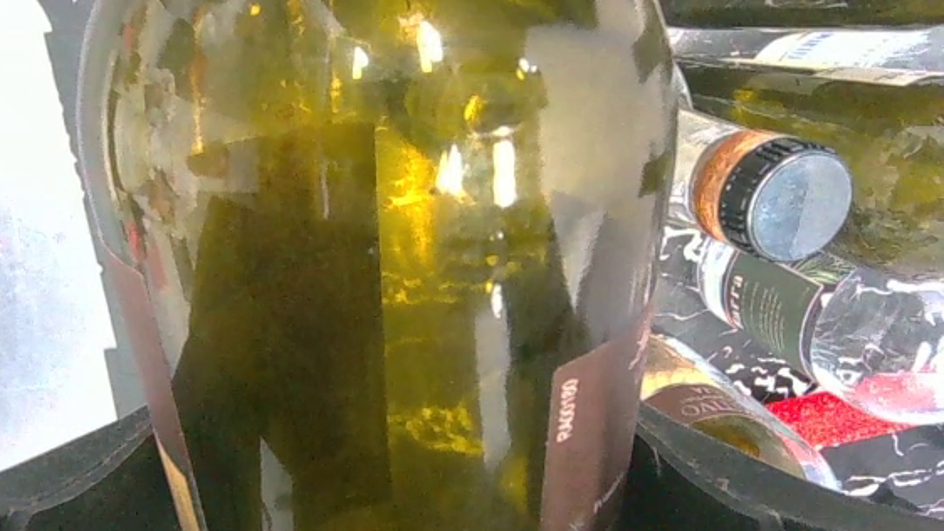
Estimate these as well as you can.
Question: which direction in depth does the wine bottle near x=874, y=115 travel to get to the black cap near x=788, y=190: farther from the camera or closer to it?
Answer: Closer.

Question: Does the wine bottle have to move left or right to be centred horizontally in the picture?
Answer: Left.

Question: Considering only width, is the black cap near x=788, y=190 too wide to pass between fingers opened to 5.5 cm? (yes/no)
Answer: No.

